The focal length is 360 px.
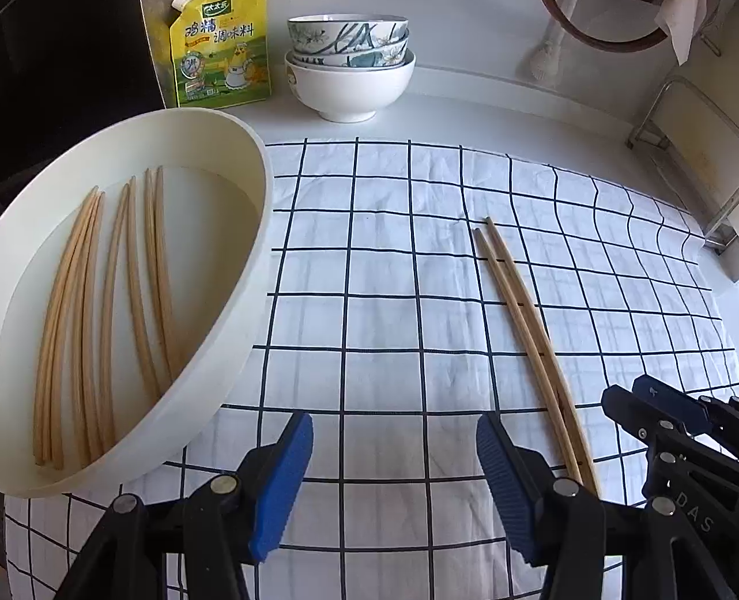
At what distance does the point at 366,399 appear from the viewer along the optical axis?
19.8 centimetres

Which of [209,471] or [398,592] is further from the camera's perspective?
[209,471]

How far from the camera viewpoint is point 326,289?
0.24 m

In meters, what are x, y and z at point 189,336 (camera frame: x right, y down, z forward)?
(-0.105, 0.020, 0.187)

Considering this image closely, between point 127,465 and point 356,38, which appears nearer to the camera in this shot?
point 127,465

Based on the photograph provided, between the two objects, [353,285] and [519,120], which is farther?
[519,120]

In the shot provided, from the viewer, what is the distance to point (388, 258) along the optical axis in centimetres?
25.2

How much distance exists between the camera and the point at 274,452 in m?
0.09

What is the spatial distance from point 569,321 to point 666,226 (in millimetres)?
209

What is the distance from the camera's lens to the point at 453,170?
0.979 ft

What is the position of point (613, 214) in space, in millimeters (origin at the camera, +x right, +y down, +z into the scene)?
(248, -94, 293)

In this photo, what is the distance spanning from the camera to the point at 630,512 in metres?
0.06

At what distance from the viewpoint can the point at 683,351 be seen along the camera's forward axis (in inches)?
8.80

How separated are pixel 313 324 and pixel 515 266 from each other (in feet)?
0.50

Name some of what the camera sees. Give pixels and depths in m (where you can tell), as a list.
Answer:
- yellow seasoning pouch [221, 45]: 0.321 m
- wide white bowl [246, 264]

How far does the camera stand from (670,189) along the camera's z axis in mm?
341

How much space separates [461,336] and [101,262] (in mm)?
272

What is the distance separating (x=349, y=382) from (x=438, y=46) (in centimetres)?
41.5
